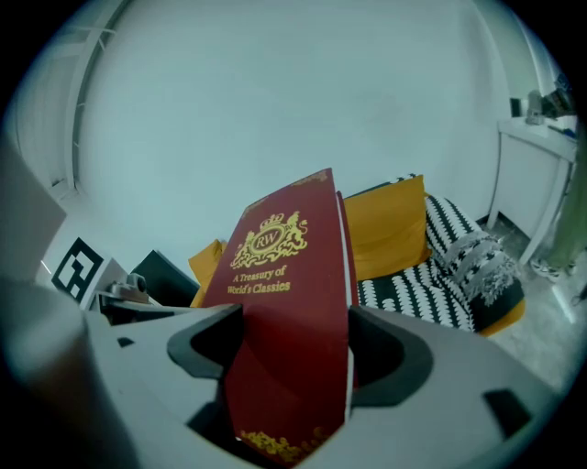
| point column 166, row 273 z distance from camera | 116.4 centimeters |
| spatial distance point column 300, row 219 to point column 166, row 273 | 178.5 centimeters |
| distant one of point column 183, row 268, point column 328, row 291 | point column 183, row 268 |
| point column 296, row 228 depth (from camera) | 11.7 centimeters |
